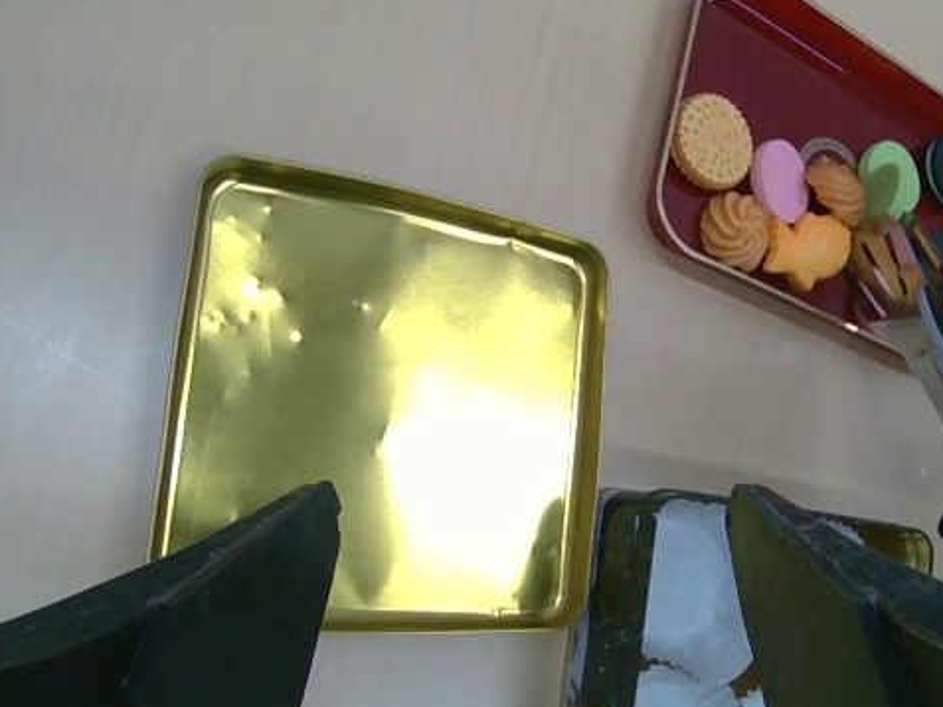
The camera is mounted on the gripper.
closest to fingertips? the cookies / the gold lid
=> Pretty sure it's the gold lid.
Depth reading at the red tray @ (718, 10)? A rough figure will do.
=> I'd say 41 cm.
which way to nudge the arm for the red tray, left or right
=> The red tray? right.
